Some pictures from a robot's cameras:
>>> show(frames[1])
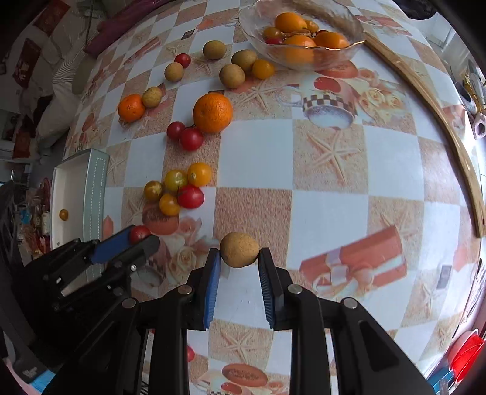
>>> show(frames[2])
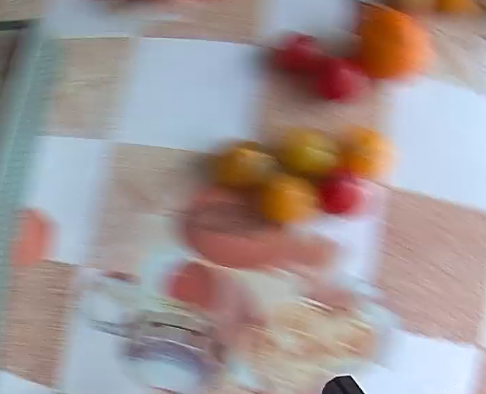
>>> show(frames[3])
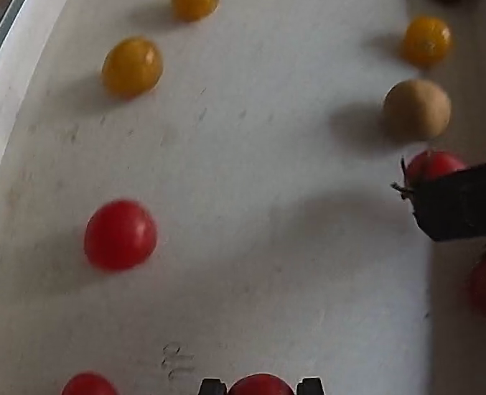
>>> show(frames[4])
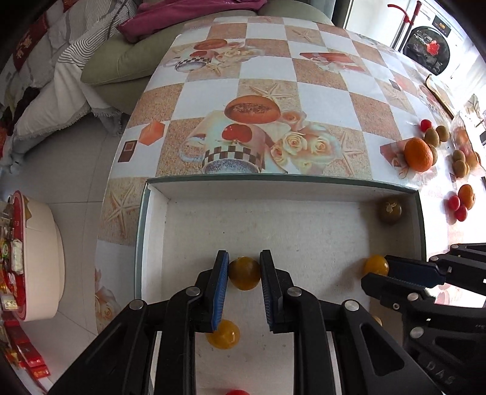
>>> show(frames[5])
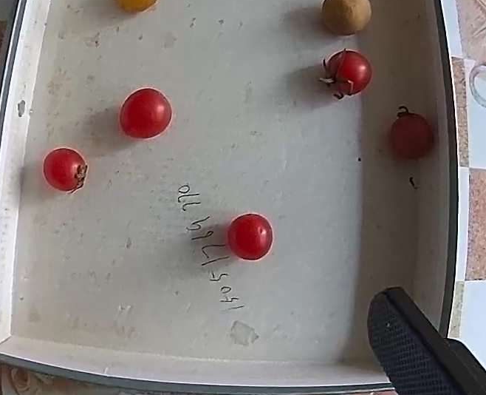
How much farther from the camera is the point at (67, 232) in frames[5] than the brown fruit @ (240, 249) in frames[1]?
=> 10 cm
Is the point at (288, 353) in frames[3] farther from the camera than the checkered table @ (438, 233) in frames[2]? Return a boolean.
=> false
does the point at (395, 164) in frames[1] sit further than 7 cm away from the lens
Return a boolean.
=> true
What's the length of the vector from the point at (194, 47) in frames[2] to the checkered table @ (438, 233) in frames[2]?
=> about 15 cm
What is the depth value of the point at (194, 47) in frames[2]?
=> about 22 cm
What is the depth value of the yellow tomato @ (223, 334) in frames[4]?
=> about 10 cm
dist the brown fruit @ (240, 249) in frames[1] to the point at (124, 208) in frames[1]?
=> about 17 cm
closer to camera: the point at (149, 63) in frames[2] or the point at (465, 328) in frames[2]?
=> the point at (465, 328) in frames[2]
